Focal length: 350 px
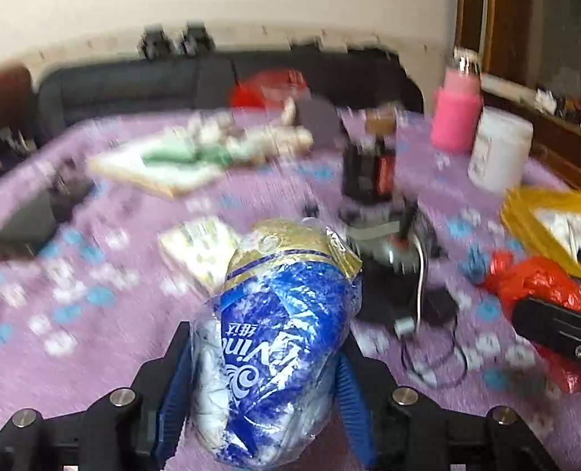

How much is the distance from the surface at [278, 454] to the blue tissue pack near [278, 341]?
3.4 centimeters
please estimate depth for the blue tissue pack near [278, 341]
9.6 centimeters
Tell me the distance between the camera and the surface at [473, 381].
18.0 centimeters
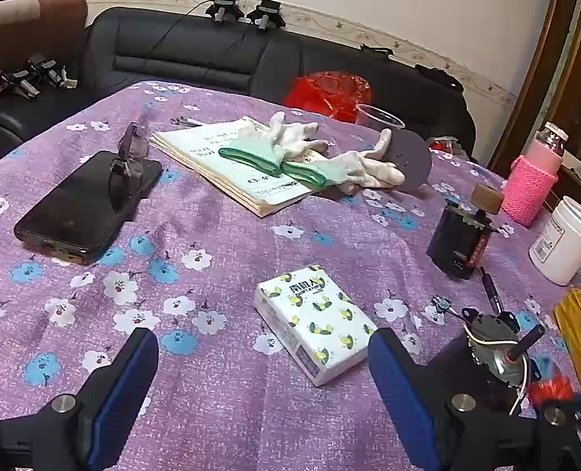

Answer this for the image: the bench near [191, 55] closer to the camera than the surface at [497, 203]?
No
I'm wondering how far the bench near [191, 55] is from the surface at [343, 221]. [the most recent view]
123.1 centimeters
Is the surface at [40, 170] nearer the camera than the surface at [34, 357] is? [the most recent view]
No
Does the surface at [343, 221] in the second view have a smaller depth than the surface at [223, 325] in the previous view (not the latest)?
No
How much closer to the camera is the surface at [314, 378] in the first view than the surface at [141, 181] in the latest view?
20.1 centimeters
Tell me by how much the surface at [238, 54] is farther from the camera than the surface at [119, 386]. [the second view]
117.2 centimeters
